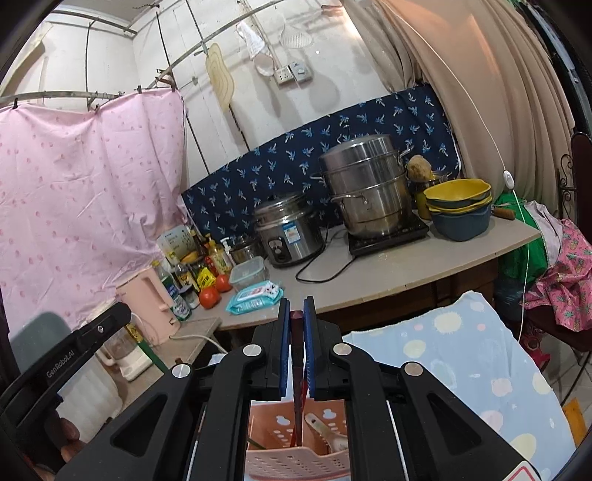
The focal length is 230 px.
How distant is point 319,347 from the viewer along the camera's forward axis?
7.9 cm

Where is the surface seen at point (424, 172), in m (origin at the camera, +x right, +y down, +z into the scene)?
(0.469, -0.280, 0.718)

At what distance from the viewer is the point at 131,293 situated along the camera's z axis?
22.99 inches

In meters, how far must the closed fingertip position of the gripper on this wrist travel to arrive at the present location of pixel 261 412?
0.191

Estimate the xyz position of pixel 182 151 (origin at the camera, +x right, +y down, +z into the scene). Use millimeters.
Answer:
(-684, -581, 1161)

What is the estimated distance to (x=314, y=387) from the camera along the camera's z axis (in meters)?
0.063

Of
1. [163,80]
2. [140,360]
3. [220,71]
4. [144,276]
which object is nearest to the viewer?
[140,360]

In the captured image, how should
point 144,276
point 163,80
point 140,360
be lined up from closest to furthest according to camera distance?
point 140,360, point 144,276, point 163,80

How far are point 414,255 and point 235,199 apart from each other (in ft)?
2.978

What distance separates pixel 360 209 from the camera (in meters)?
0.707

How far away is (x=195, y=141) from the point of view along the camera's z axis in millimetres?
1167

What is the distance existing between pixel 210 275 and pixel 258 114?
0.861 meters

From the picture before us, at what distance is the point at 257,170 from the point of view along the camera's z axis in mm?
1072

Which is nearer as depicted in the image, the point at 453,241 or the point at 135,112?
the point at 453,241

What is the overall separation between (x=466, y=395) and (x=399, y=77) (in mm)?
1215

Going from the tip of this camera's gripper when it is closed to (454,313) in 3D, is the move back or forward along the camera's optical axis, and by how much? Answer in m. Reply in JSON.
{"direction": "forward", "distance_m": 0.258}

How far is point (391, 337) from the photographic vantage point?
1.362 feet

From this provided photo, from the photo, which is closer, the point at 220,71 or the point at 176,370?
the point at 176,370

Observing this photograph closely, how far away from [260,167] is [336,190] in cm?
49.6

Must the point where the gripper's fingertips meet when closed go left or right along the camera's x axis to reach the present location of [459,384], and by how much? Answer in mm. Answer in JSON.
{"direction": "right", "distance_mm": 255}

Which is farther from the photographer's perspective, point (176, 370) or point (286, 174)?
point (286, 174)

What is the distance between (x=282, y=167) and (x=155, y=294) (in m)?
0.779

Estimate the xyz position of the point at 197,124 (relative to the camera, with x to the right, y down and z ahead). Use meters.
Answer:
(-0.595, -0.738, 1.126)

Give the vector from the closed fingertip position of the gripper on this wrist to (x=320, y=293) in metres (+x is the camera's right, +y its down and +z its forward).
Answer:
(0.066, 0.093, 0.516)

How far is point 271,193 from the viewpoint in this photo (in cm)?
111.2

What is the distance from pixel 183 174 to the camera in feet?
3.993

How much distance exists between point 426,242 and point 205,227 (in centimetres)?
113.1
